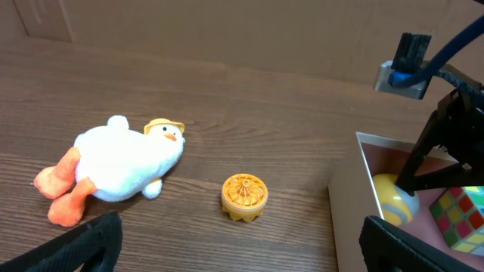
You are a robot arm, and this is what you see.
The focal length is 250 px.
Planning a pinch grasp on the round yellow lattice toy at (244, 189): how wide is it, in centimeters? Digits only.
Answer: 4.8
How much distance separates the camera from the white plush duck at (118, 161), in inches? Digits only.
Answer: 9.3
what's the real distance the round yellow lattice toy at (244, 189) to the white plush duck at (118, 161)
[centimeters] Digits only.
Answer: 13.2
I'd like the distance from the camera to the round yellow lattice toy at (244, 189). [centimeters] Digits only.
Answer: 27.4
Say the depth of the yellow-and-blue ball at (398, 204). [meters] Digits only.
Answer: 0.248
